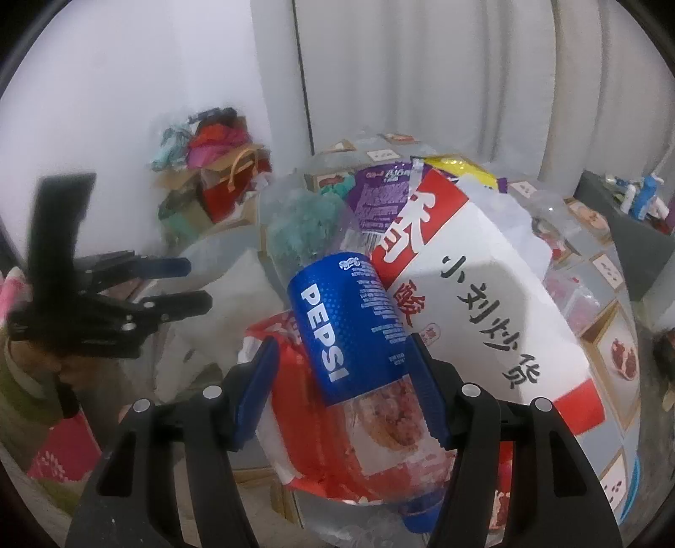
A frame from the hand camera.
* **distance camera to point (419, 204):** 0.16 m
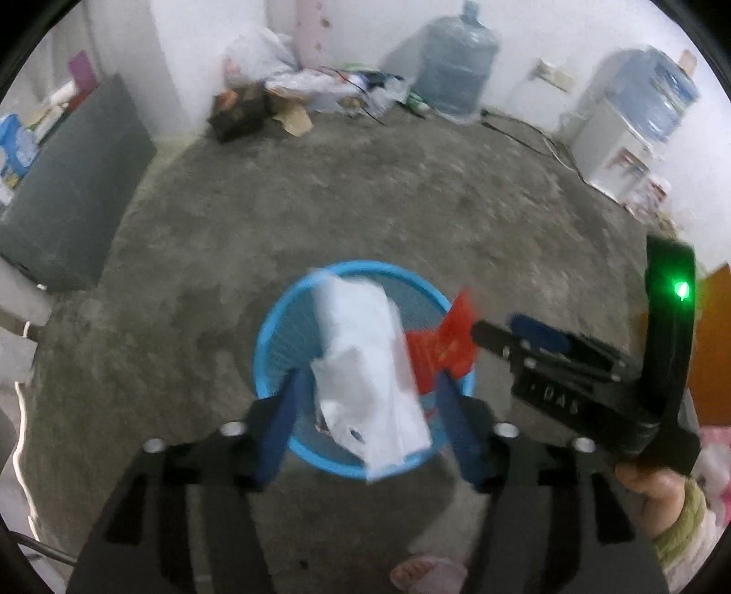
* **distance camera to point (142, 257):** 0.56 m
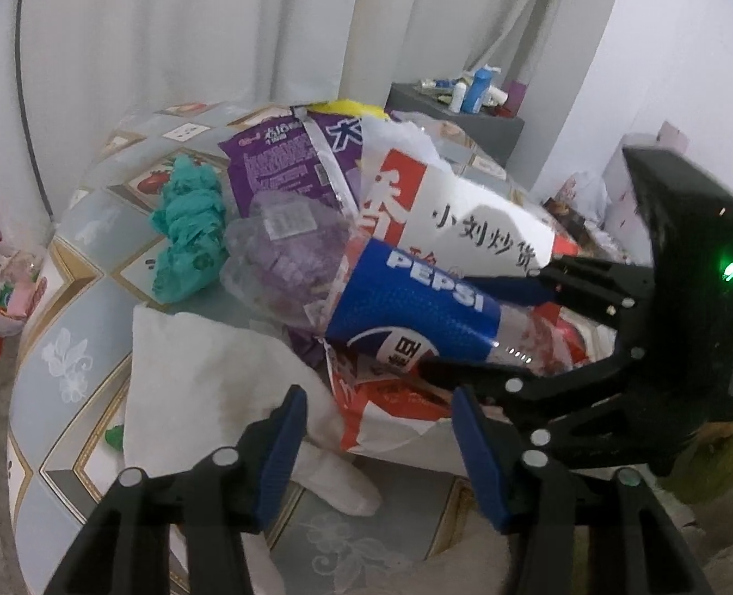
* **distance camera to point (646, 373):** 0.10 m
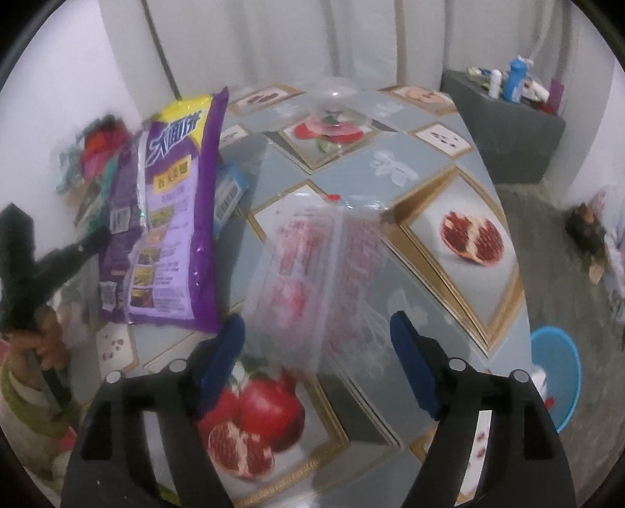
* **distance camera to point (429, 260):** 0.16 m
